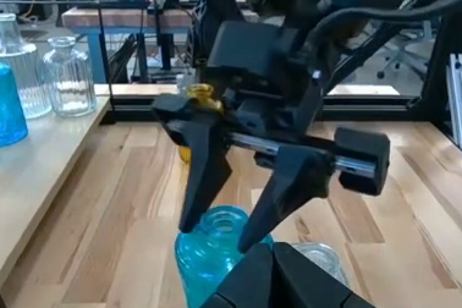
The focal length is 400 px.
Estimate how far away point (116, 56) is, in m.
2.05
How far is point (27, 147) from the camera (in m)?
0.47
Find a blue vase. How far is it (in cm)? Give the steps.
Position in the image: (209, 256)
Edge pixels: (181, 279), (246, 213)
Span in the image = sqrt((246 - 181)^2 + (279 - 213)^2) = 93 px
True span: about 6.5 cm
Distance from the camera = focal length * true span / span in the image = 400 * 6.5 / 93 = 28.0 cm
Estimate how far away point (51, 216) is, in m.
0.43
